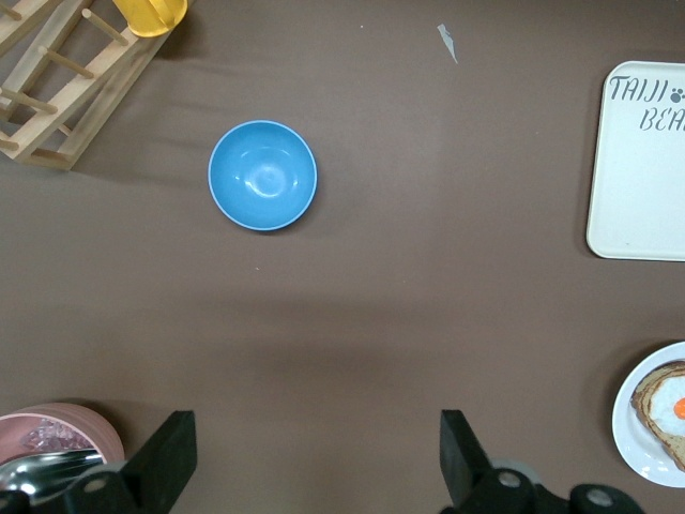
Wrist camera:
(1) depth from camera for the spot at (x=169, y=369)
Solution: 23.4 inches
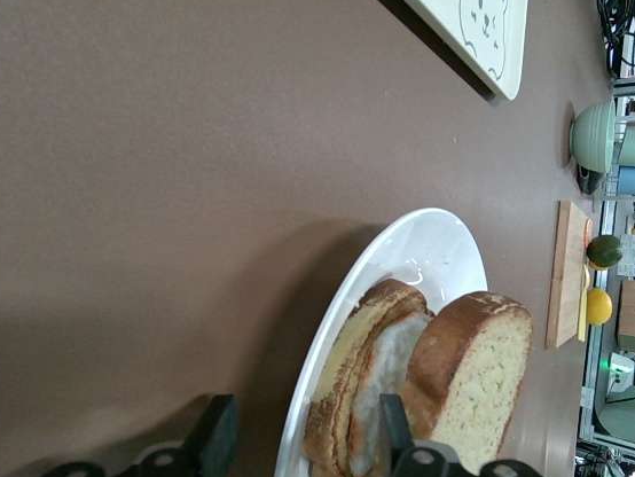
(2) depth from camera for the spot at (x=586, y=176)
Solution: 32.1 inches
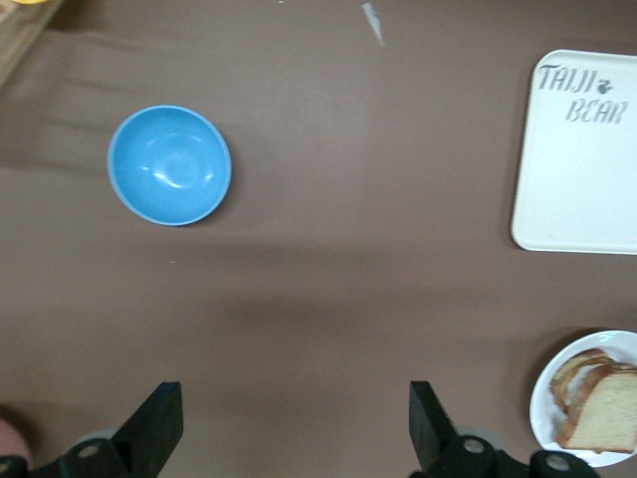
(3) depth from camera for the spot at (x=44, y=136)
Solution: 18.4 inches
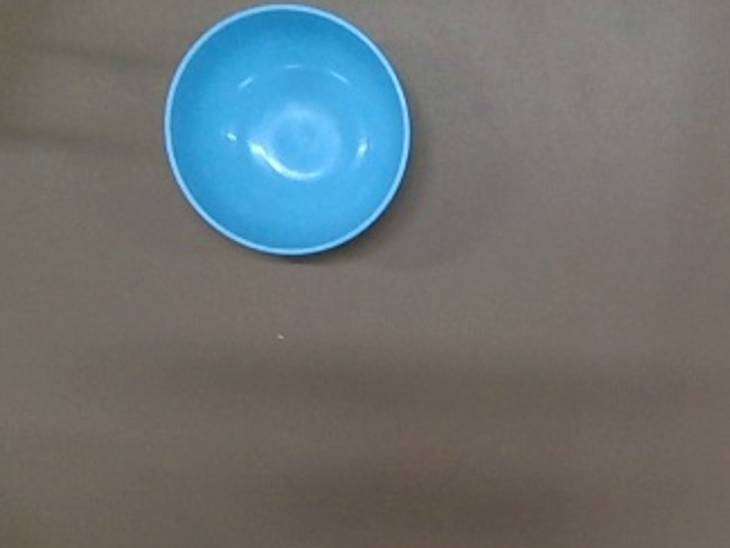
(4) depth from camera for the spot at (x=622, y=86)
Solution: 20.6 inches
